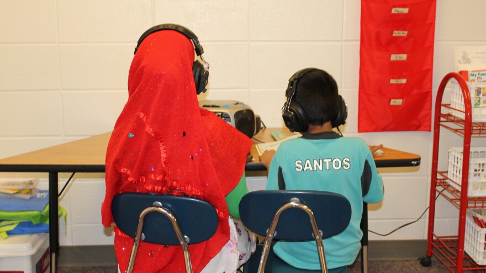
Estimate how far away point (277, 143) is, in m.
1.672
